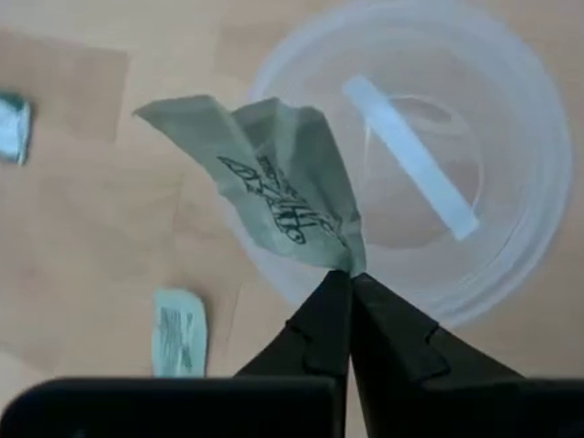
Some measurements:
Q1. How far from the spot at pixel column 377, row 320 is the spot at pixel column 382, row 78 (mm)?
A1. 131 millimetres

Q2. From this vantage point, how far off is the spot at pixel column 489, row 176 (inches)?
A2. 6.8 inches

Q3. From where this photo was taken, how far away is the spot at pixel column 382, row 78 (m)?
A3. 0.181 metres

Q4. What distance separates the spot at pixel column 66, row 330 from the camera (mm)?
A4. 240 millimetres

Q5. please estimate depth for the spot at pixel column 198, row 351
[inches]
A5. 8.5 inches

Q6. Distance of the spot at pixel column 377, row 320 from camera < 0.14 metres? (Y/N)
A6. Y

